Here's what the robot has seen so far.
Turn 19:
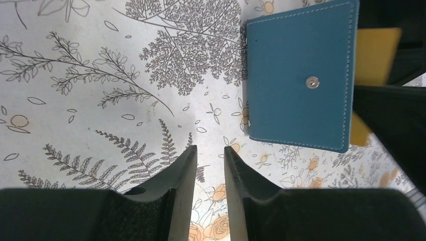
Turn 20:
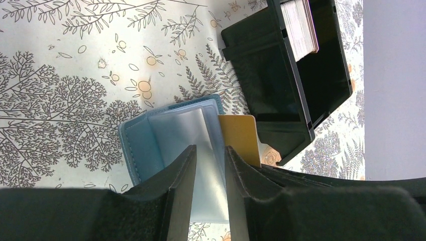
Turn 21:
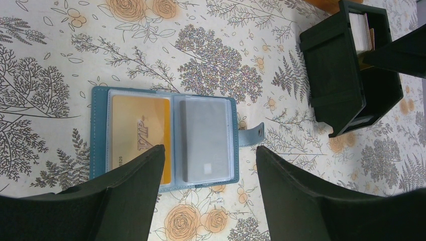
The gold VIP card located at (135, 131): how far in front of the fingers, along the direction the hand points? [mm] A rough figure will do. 43
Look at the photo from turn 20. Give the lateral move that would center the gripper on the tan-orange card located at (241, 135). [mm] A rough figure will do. right: 21
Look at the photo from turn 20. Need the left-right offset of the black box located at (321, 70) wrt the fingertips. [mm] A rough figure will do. right: 142
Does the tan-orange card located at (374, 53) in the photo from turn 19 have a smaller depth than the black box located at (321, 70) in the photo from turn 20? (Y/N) Y.
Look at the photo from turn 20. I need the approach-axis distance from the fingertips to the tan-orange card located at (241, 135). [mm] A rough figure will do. 8
